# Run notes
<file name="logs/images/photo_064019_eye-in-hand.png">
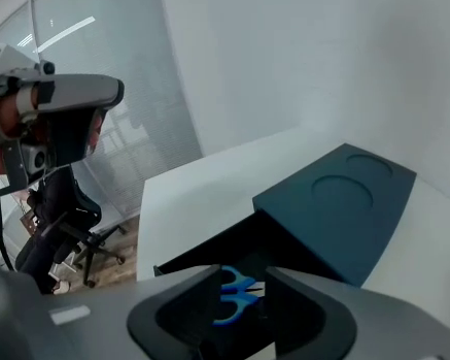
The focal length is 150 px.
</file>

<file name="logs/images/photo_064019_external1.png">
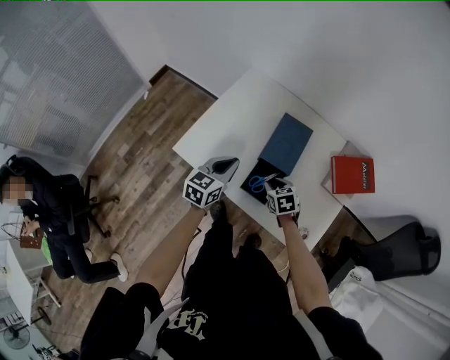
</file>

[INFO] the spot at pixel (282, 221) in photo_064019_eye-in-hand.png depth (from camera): 15.8 centimetres
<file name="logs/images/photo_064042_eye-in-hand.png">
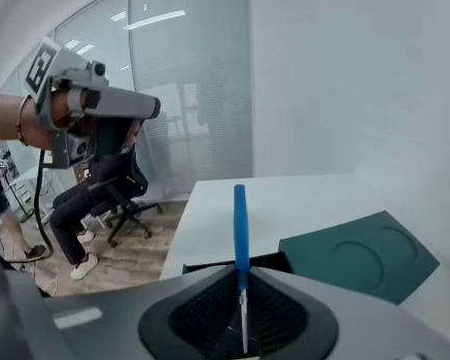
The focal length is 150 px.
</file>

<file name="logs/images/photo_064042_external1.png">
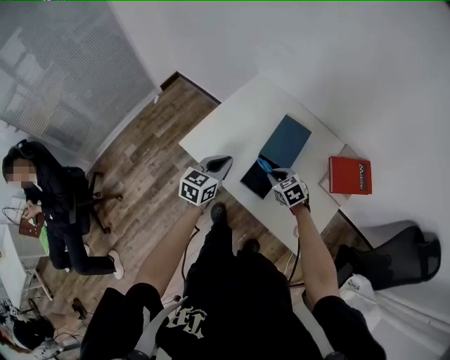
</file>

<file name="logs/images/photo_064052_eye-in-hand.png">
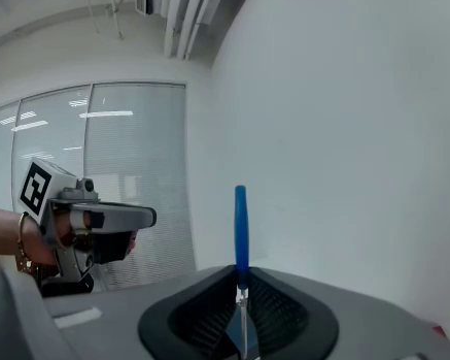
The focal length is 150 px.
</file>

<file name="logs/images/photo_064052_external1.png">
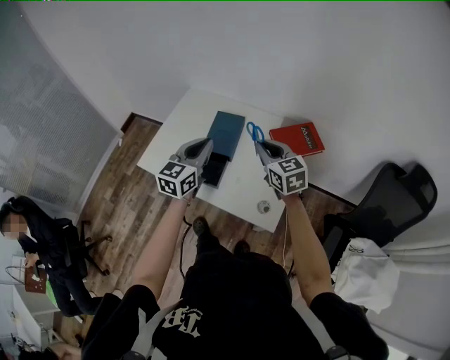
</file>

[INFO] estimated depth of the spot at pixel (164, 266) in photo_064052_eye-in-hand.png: 150.1 centimetres
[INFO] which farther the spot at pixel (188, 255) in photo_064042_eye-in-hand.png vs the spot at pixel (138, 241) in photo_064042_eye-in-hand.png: the spot at pixel (138, 241) in photo_064042_eye-in-hand.png
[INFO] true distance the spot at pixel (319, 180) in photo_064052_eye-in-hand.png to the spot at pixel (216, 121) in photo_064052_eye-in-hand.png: 126.1 centimetres
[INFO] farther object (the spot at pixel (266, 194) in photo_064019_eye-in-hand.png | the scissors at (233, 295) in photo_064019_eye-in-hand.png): the spot at pixel (266, 194) in photo_064019_eye-in-hand.png
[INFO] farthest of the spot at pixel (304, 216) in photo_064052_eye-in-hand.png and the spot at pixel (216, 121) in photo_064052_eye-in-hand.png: the spot at pixel (216, 121) in photo_064052_eye-in-hand.png
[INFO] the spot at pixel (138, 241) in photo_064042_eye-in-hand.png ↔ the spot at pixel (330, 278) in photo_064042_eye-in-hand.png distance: 140.1 centimetres
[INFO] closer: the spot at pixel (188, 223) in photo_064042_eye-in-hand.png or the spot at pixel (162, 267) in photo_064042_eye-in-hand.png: the spot at pixel (188, 223) in photo_064042_eye-in-hand.png
